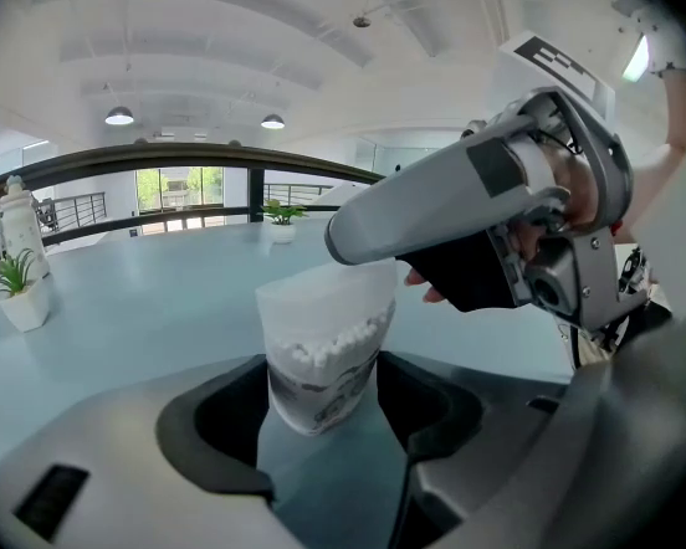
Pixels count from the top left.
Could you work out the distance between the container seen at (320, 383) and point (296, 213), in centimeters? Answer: 37.8cm
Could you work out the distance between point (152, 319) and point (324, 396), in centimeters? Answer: 19.0cm
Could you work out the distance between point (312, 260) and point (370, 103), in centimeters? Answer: 421.4cm
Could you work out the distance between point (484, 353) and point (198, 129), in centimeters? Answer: 690.9cm
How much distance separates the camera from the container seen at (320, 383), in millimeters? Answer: 68mm
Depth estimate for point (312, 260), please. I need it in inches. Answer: 13.3in
